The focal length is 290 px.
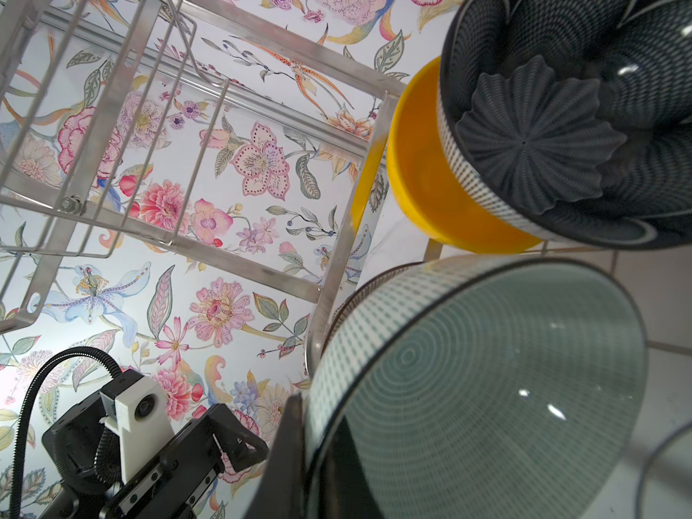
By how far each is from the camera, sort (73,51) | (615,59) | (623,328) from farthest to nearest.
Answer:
(73,51) > (615,59) > (623,328)

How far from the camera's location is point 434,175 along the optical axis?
0.16m

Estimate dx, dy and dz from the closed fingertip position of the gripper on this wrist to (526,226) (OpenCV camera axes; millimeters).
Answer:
(77, -58, 17)

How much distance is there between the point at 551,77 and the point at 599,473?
159 millimetres

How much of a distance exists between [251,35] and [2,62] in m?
0.17

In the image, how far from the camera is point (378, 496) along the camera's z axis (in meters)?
0.12

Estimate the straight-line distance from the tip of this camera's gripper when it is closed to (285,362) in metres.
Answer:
0.66

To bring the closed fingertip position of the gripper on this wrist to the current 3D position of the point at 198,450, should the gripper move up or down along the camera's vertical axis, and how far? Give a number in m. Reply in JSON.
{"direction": "down", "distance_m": 0.137}

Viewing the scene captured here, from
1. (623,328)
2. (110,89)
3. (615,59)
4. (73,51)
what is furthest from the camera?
(73,51)

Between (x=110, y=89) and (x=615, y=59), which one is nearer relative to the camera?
(x=615, y=59)

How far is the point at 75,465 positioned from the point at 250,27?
1.380 feet

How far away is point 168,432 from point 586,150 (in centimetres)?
38.0

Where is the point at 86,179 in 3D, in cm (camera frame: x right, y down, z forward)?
(-17.0, -4.9, 16.7)

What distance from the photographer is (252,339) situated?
690mm

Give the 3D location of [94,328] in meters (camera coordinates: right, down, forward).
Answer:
(-0.578, 0.148, 0.602)

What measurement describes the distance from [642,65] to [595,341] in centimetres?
11.6

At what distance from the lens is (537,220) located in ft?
0.34

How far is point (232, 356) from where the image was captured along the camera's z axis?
0.68 meters

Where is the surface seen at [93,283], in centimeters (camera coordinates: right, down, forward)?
(-58.1, 5.3, 59.7)

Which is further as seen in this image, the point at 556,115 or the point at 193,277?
the point at 193,277

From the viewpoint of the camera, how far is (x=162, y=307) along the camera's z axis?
636 millimetres

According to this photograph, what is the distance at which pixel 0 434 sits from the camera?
1.850ft

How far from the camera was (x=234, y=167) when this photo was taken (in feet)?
2.17

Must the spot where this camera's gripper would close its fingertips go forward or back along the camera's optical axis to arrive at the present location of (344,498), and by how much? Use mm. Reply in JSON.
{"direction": "back", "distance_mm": 36}

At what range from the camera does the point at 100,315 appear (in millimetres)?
604

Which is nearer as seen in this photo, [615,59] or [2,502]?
[615,59]

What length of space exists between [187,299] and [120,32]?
0.58m
